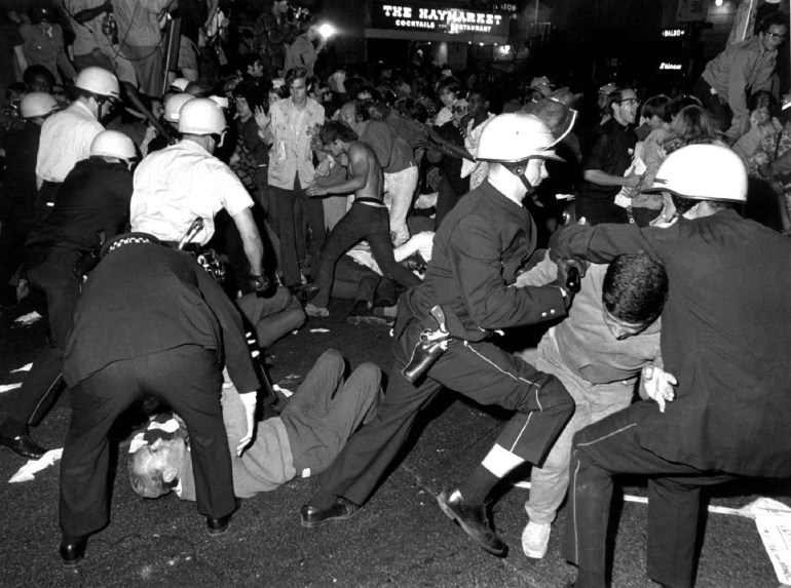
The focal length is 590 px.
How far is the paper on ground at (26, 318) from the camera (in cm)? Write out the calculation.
Opposite edges: (14, 323), (40, 313)
Actual span ≈ 29.4 cm
Apparent span = √((40 - 14)² + (323 - 313)²) = 28 px
Distance from the camera = focal length × actual span / apparent span = 590 × 29.4 / 28 = 619.5 cm
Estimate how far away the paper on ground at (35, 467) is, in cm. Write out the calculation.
Opposite edges: (12, 483), (61, 448)
Actual span ≈ 39.8 cm
Apparent span = √((61 - 12)² + (483 - 448)²) = 60 px
Distance from the camera = focal length × actual span / apparent span = 590 × 39.8 / 60 = 391.4 cm
